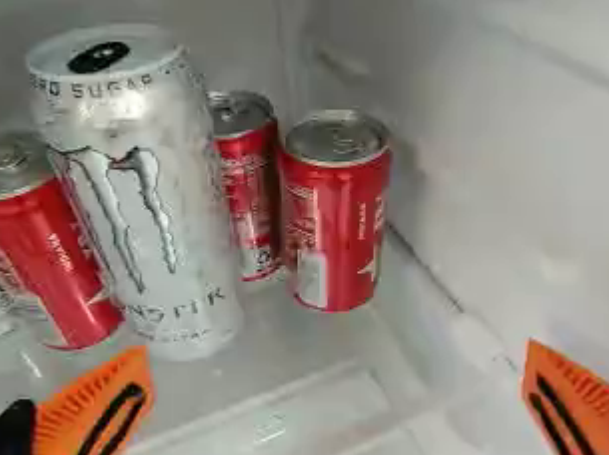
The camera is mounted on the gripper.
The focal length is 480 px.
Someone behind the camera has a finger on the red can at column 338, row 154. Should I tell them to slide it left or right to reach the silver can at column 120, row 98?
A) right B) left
B
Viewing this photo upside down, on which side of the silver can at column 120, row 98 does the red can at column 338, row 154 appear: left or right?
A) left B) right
A
